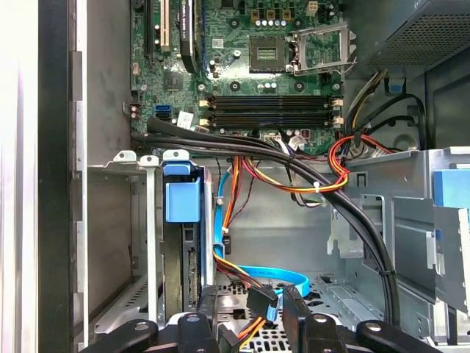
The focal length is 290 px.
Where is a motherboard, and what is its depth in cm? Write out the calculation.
Pixel: (216, 70)
Edges: (131, 77), (340, 77)
Apparent span = 340 - 131 = 209 px
Actual span: about 24.4 cm
Distance = focal length * actual span / apparent span = 290 * 24.4 / 209 = 33.9 cm
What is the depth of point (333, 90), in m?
0.340
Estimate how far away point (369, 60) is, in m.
0.299
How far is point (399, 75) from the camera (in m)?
0.342
